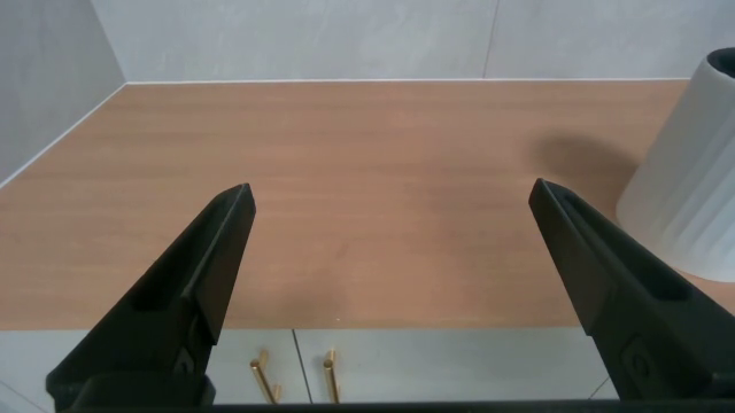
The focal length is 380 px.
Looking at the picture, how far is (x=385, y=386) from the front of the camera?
43.3 cm

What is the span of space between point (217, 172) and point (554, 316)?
17.64 inches

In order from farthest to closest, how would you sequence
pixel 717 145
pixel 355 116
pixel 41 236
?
pixel 355 116, pixel 41 236, pixel 717 145

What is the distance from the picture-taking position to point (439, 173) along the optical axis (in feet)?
1.67

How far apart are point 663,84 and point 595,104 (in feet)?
0.69

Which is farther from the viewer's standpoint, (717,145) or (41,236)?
(41,236)

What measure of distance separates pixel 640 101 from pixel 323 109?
596 millimetres

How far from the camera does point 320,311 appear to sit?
0.35 metres

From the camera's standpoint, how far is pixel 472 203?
1.510ft

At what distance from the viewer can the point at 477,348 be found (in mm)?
362

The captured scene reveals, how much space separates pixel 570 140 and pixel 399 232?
0.35 m

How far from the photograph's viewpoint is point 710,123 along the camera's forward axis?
1.010ft

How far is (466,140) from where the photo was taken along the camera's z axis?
0.57 metres

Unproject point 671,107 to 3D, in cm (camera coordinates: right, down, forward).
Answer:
(55.7, -19.0, 66.4)

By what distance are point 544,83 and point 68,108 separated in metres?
0.89

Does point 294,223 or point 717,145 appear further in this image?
point 294,223

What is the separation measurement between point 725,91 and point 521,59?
19.22 inches

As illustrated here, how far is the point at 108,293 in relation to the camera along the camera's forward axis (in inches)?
14.40

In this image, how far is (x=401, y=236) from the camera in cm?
41.9

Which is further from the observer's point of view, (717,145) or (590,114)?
(590,114)

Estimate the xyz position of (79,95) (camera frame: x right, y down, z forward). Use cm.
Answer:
(-51.3, -20.6, 65.1)

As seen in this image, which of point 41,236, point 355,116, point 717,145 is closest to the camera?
point 717,145

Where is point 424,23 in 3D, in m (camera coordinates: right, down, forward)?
(0.109, -0.353, 0.691)
